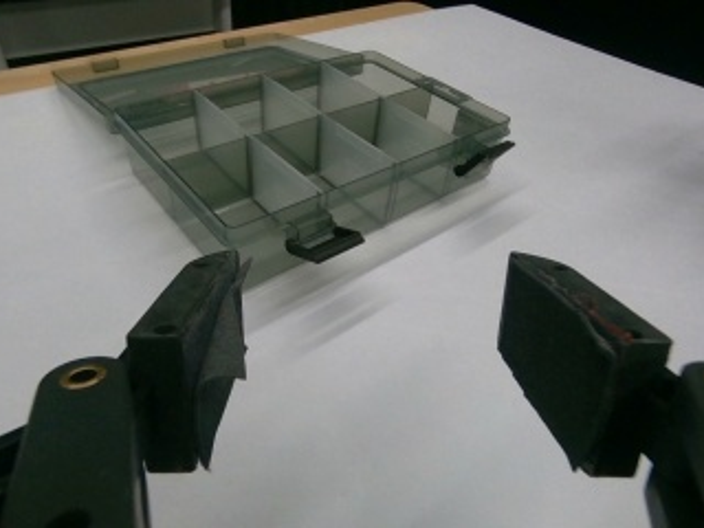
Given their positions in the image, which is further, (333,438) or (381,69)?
(381,69)

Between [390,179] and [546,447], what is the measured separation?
0.459 ft

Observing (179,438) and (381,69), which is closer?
(179,438)

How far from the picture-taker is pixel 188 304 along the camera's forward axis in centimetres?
6.8

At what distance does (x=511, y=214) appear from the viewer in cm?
29.9

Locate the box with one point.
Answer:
[287, 144]

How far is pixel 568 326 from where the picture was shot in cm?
7.9

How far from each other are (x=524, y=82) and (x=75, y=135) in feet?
1.28

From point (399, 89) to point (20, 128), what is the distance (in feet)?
0.86

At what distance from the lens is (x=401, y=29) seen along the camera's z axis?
21.12 inches

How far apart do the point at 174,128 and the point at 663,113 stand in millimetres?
419

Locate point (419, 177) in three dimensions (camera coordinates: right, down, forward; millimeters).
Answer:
(36, -47, 262)

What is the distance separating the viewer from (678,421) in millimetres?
64

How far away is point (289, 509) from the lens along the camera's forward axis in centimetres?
15.9

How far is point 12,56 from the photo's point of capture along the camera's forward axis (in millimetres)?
1386

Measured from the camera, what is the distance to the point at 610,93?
1.521ft

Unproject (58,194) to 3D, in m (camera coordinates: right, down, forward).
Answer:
(-0.168, -0.040, 0.263)

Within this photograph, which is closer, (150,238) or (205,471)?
(205,471)
